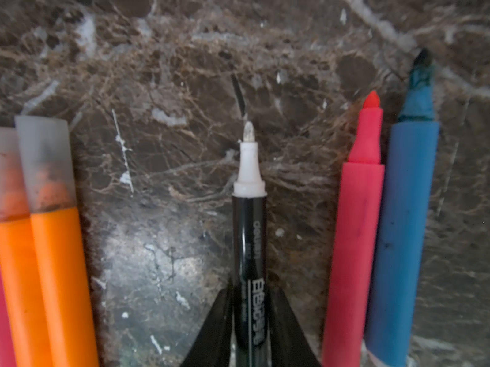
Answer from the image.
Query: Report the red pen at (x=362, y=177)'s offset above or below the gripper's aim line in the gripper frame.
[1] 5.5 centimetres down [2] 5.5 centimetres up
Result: 2
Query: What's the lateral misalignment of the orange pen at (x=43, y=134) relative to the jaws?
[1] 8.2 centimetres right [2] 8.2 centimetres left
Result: 2
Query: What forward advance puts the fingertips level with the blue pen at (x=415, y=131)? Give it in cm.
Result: 1.3 centimetres
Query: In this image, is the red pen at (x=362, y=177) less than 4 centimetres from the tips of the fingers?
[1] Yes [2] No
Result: 2
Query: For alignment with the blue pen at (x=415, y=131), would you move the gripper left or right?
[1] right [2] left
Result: 1
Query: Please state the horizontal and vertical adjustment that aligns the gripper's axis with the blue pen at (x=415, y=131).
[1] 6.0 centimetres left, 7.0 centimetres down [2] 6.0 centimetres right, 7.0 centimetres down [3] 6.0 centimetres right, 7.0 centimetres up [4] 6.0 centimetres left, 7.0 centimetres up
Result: 3
